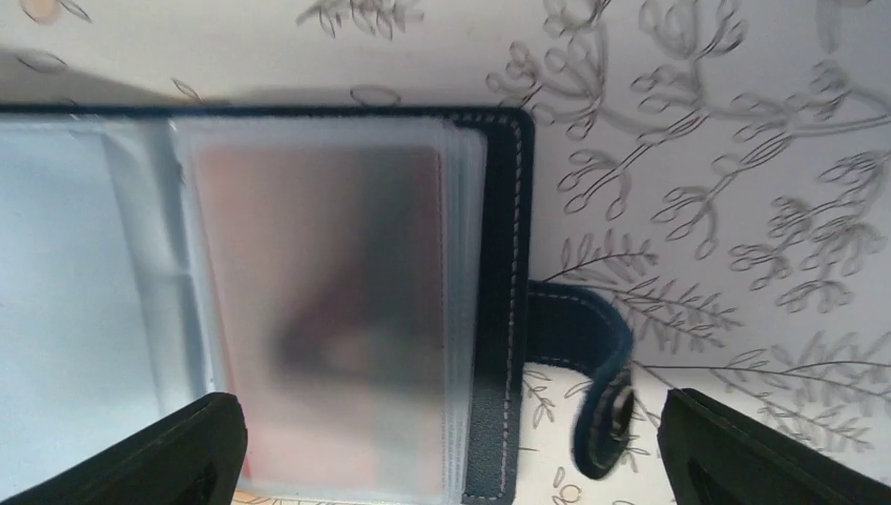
Does reaching the wallet at pixel 205,221 mean moving the hand left or right?
Answer:
Left.
Determine the displacement, expressed in the gripper frame, that brings the fingertips to the card holder at pixel 545,323.
Answer:
2.2 centimetres right, 0.8 centimetres up, 2.4 centimetres forward.
In image space from the wrist cam, does the gripper go up or down toward the wallet at pixel 205,221?
Answer:
Up.
